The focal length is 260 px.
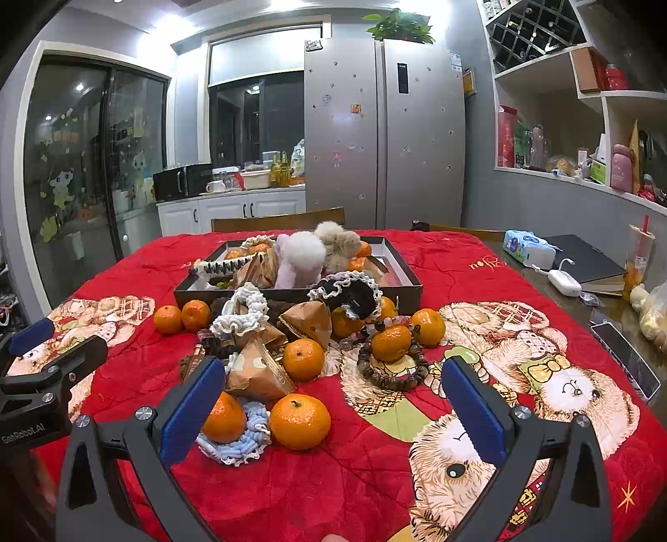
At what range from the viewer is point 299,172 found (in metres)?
1.80

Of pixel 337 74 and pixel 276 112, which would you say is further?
pixel 276 112

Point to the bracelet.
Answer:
[392, 375]

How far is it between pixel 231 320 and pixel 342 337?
117 millimetres

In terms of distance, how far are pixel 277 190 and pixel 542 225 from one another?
162.7cm

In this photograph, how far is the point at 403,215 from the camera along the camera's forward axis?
1.36 metres

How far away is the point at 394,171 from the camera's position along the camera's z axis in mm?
1260

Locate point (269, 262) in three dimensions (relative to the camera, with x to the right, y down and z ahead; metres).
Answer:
(-0.089, -0.030, 0.357)

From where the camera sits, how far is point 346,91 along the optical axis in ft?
3.54

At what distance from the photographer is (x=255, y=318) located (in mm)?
214

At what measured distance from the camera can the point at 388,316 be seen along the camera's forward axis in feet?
0.87

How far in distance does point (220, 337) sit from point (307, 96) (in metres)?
1.37

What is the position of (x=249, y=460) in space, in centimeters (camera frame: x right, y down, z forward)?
(-5.7, 12.2, 13.9)

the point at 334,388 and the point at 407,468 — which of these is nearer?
the point at 407,468

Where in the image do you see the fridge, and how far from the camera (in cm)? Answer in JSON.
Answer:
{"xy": [383, 134], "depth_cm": 117.6}

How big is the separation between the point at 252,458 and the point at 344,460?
6.3 centimetres

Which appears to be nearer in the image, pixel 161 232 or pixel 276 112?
pixel 276 112

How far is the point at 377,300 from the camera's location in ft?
0.80

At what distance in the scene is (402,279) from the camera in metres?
0.37

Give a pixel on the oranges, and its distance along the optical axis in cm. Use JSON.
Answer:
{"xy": [300, 421], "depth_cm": 14.6}
